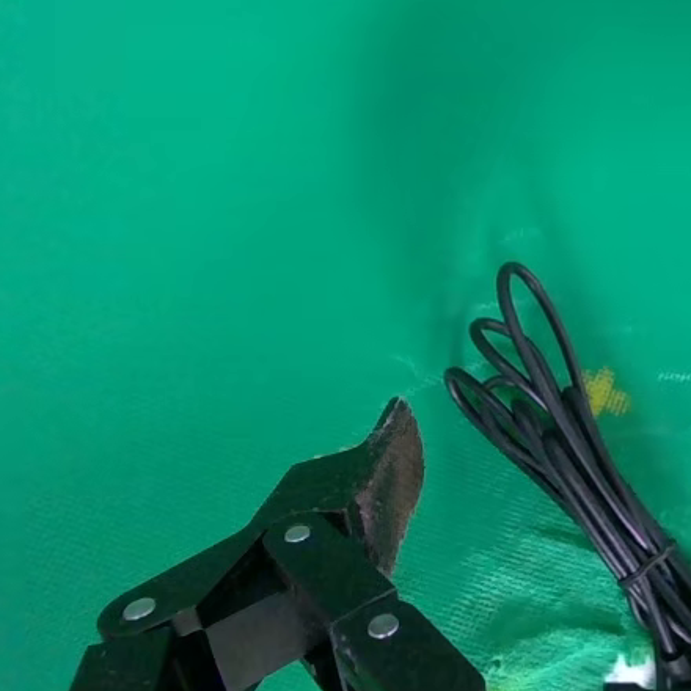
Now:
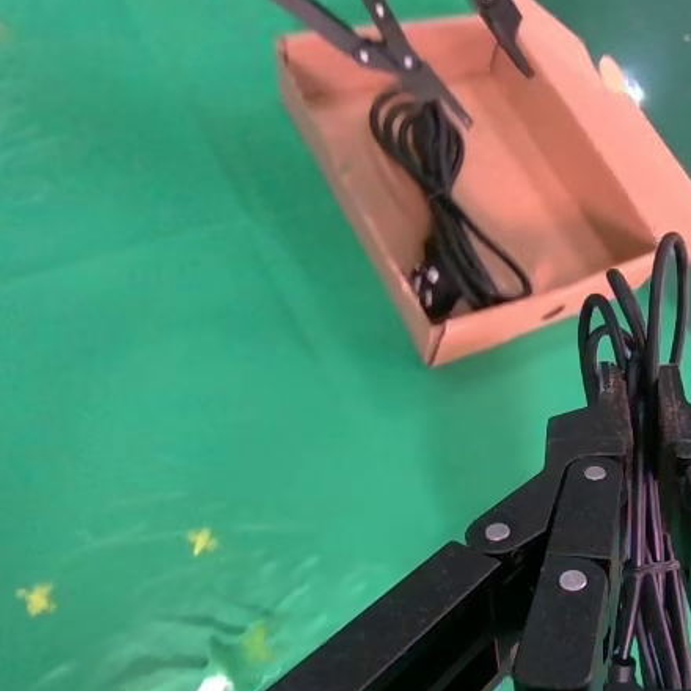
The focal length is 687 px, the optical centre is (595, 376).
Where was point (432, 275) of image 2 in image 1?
out of view
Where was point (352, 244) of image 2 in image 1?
out of view
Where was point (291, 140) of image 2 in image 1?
out of view
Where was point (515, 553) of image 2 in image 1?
on the gripper
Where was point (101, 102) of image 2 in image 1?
out of view
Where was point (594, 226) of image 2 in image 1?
out of view
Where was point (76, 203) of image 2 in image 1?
out of view
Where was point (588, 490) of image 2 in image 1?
on the gripper
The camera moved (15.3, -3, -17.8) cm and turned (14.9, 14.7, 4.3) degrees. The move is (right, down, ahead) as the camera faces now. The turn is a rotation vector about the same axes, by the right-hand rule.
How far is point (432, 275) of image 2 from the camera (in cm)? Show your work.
In image 1: out of view, so can't triangulate
Depth ~ 44.4 cm
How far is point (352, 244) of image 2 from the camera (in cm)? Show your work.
In image 1: out of view, so can't triangulate
Depth ~ 45.4 cm
